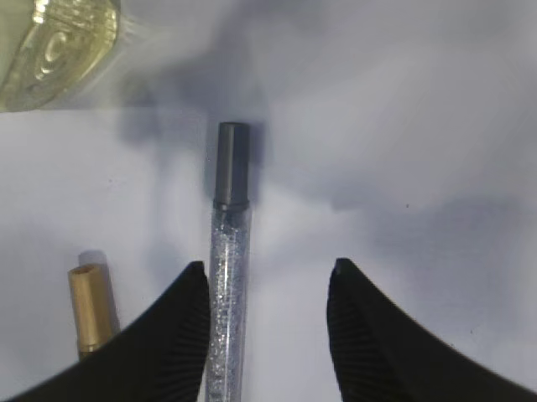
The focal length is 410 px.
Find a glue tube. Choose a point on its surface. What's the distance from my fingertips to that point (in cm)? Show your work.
Where the fingertips would meet: at (266, 271), depth ≈ 12.1 cm
Glue tube: at (228, 277), depth ≈ 16.3 cm
Forward = object depth - fingertip depth = 16.3 - 12.1 = 4.2 cm
Right of the fingertips ≈ -1.5 cm
Down from the fingertips ≈ 1.1 cm
Distance = √(forward² + right² + down²) = √(4.2² + (-1.5)² + 1.1²) = 4.6 cm
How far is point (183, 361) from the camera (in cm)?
8.8
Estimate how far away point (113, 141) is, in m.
0.164
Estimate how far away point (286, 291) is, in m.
0.170
